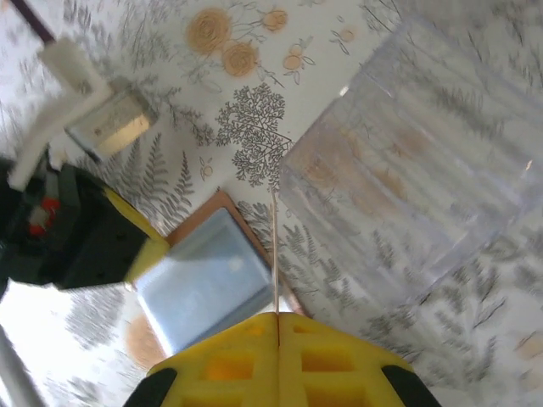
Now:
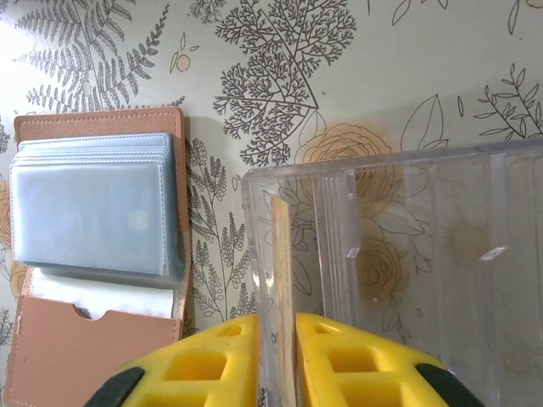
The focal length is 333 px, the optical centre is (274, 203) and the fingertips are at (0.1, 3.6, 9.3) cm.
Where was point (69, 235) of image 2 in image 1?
[197, 309]
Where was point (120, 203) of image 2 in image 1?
[218, 262]
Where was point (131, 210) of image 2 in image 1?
[227, 261]
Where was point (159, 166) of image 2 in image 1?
[229, 225]
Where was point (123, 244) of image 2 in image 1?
[234, 286]
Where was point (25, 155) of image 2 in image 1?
[142, 281]
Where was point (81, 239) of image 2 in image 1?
[207, 304]
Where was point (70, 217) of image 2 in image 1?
[192, 297]
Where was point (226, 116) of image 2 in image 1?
[248, 178]
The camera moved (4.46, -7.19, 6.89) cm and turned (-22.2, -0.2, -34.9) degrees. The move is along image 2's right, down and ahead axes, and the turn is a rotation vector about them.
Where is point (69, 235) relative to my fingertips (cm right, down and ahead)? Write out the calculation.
In image 1: (197, 309)
Lens distortion: small
Without the rotation = (197, 309) rotated by (22.2, 0.2, 34.9) degrees = (192, 123)
Shift in x = 192 − 69 = 123 px
Pixels from centre = 192 − 274 = -82 px
Depth = (focal length × move right − pixels from centre × move ahead) ÷ shift = (333 × 4.46 − (-82) × 6.89) ÷ 123 = (1485.18 − (-564.98)) ÷ 123 = 2050.16 ÷ 123 = 16.7 cm
Right of the camera = (x − centre x) × depth ÷ focal length = (69 − 274) × 16.7 ÷ 333 = -10.3 cm
Down from the camera = (y − centre y) × depth ÷ focal length = (235 − 203) × 16.7 ÷ 333 = 1.6 cm
Offset = (right, down, depth) − fingertips = (-10.3, 1.6, 16.7) − (0.1, 3.6, 9.3) = (-10.4, -2.0, 7.4) cm
Between the fingers? no
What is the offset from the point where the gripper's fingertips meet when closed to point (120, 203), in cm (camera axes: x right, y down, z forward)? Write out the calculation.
In image 1: (218, 262)
Lens distortion: small
Without the rotation = (218, 262) rotated by (22.2, 0.2, 34.9) degrees = (233, 95)
Shift in x = 233 − 120 = 113 px
Pixels from centre = 233 − 274 = -41 px
Depth = (focal length × move right − pixels from centre × move ahead) ÷ shift = (333 × 4.46 − (-41) × 6.89) ÷ 113 = (1485.18 − (-282.49)) ÷ 113 = 1767.67 ÷ 113 = 15.6 cm
Right of the camera = (x − centre x) × depth ÷ focal length = (120 − 274) × 15.6 ÷ 333 = -7.2 cm
Down from the camera = (y − centre y) × depth ÷ focal length = (203 − 203) × 15.6 ÷ 333 = 0.0 cm
Offset = (right, down, depth) − fingertips = (-7.2, 0.0, 15.6) − (0.1, 3.6, 9.3) = (-7.3, -3.6, 6.3) cm
Between the fingers? no
